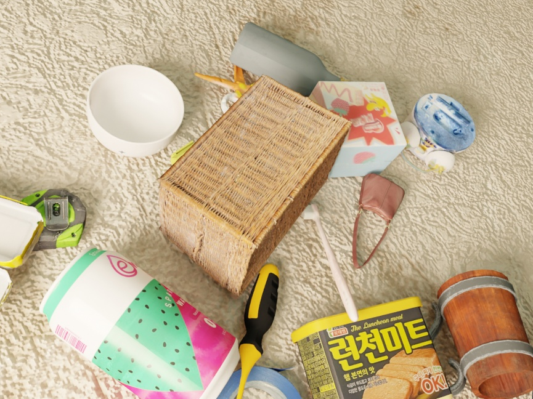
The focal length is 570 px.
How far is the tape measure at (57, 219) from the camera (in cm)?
55.5
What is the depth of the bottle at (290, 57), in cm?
73.0
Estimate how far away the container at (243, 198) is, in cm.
58.7
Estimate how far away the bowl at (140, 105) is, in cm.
62.8
